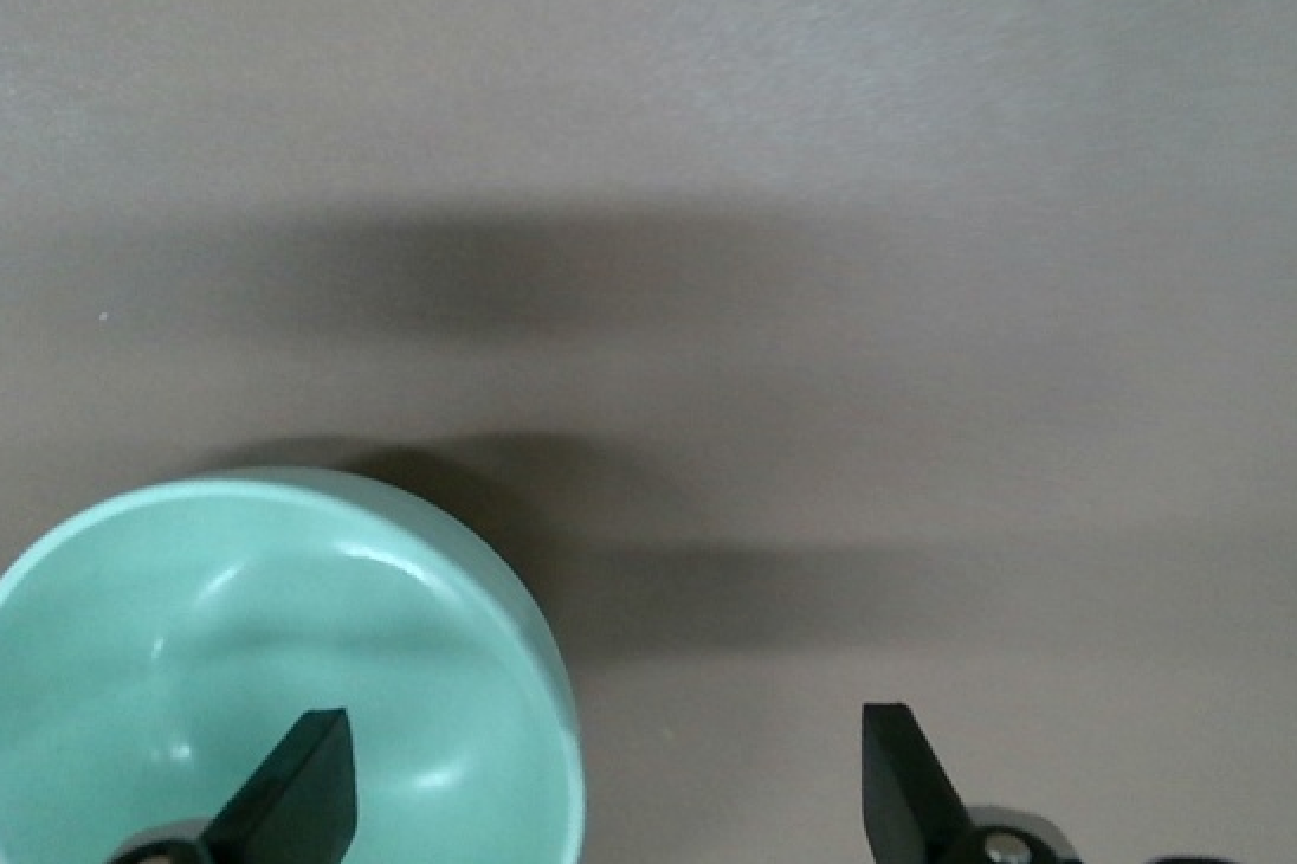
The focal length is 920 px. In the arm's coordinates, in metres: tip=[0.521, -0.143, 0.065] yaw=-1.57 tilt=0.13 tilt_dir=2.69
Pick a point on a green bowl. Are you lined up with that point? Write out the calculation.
Green bowl: pixel (159, 637)
Where the gripper would land: (638, 567)
Gap right in the picture ≈ -0.120 m
Gap up in the picture ≈ -0.015 m
Picture right, in the arm's axes = (cos(yaw), sin(yaw)) = (cos(-1.57), sin(-1.57)) = (0.001, -1.000)
Picture up, in the arm's axes = (-sin(yaw), cos(yaw)) = (1.000, 0.001)
Move = gap right * picture right + gap up * picture up = -0.120 * (0.001, -1.000) + (-0.015) * (1.000, 0.001) = (-0.015, 0.120) m
Target = tip + move = (0.521, -0.143) + (-0.015, 0.120) = (0.506, -0.023) m
Distance to move = sqrt((-0.015)^2 + 0.120^2) = 0.121 m
Lined up (within 0.02 m)? 0.121 >= 0.02, so no
